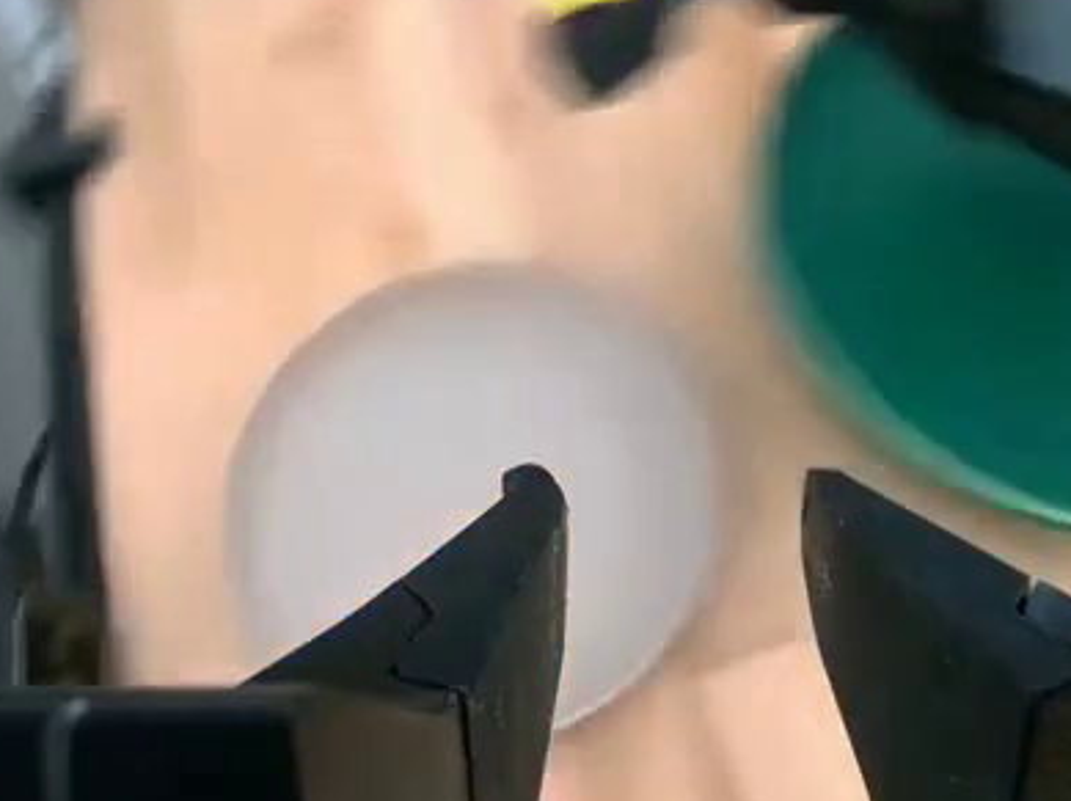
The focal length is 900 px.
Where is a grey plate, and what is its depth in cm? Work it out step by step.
Pixel: (472, 483)
Edge pixels: (247, 431), (713, 538)
Apparent span = sqrt((713 - 247)**2 + (538 - 431)**2) = 478 px
Actual span ~ 19.0 cm
Depth = focal length * actual span / apparent span = 900 * 19.0 / 478 = 35.8 cm
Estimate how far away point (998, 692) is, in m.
0.065
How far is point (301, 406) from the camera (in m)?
0.366
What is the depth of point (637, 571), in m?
0.325
